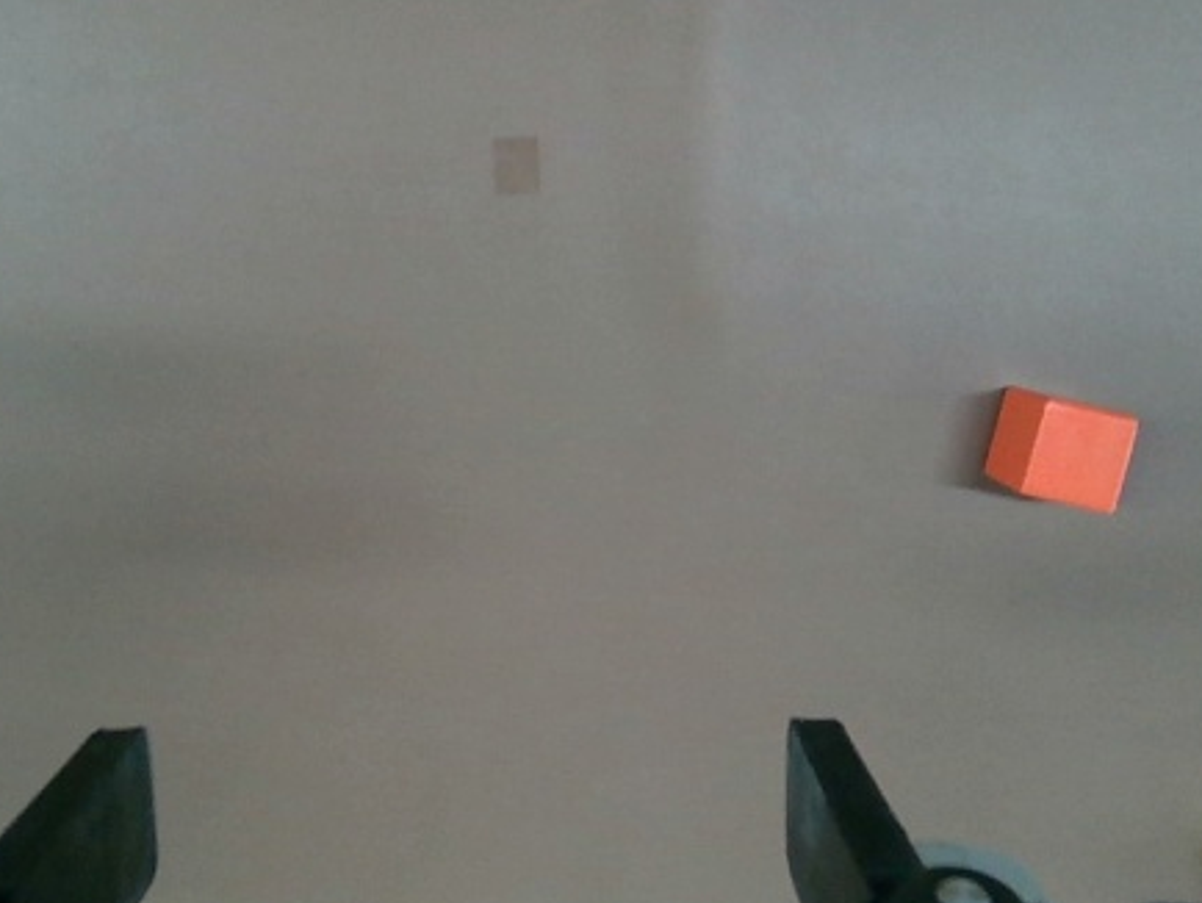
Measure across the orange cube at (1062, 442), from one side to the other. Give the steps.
Real size ≈ 4.9 cm
Edges: (1049, 499), (1072, 402)
Apparent size = √((1072 − 1049)² + (499 − 402)²) = 100 px
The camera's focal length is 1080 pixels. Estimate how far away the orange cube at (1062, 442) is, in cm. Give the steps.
Depth = focal length × real size ÷ apparent size = 1080 × 4.9 ÷ 100 = 52.9 cm
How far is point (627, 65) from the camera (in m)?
0.553
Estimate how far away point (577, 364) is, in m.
0.567
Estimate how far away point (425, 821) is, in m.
0.590
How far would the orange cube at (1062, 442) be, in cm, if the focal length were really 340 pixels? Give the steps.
Depth = focal length × real size ÷ apparent size = 340 × 4.9 ÷ 100 = 16.7 cm
